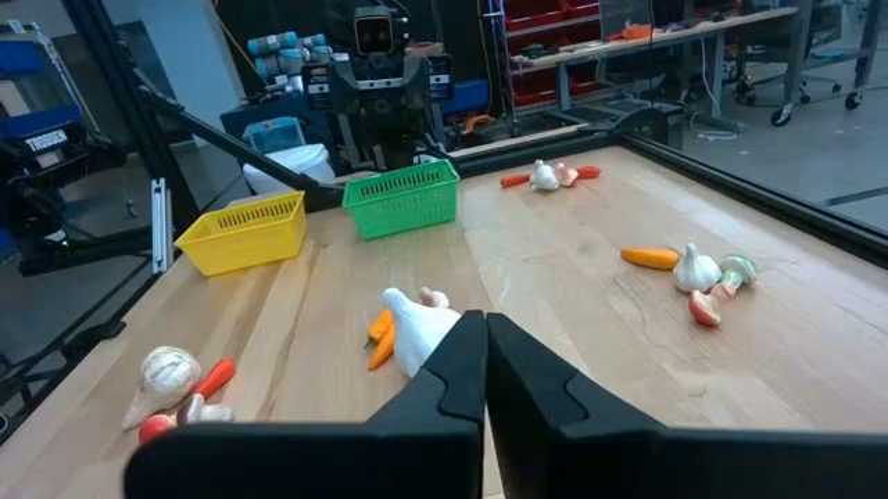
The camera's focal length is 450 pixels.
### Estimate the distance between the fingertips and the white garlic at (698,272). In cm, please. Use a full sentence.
Measured at the fingertips, my distance to the white garlic at (698,272) is 31.1 cm.

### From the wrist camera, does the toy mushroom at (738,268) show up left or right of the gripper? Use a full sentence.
To bring the tool in line with the toy mushroom at (738,268), nudge it right.

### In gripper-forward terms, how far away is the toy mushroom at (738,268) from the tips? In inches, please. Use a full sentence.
The forward distance from the fingertips along the tool axis to the toy mushroom at (738,268) is 9.1 in.

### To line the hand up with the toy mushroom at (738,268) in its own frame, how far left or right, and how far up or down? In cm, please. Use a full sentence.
In the tool frame, pointing the fingers straight at the toy mushroom at (738,268) calls for a shift of 22.0 cm right and 8.0 cm down.

